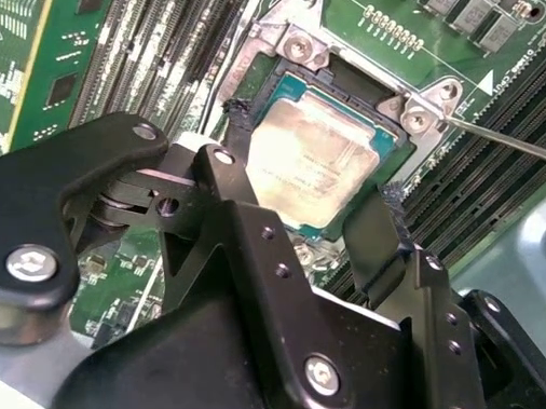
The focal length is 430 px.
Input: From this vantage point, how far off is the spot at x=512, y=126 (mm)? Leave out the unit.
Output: 147
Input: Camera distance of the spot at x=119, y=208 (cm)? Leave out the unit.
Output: 9.8
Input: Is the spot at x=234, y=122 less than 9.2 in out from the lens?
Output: Yes
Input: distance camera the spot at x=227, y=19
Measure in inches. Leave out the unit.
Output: 5.0
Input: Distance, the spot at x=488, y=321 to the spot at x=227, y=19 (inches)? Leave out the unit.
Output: 4.4
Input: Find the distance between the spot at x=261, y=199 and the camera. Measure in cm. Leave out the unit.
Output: 15.7
